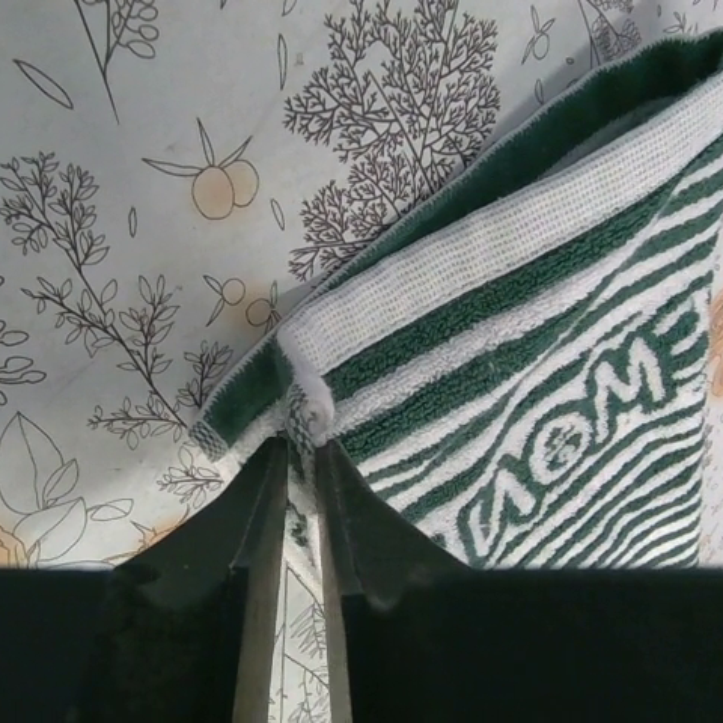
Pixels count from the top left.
Operator: Could you estimate how far the striped towel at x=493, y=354 is from the camera?
Robot: ~170 mm
Operator: Which direction and how far sideways to align the fingertips with the striped towel?
Robot: right: 50 mm
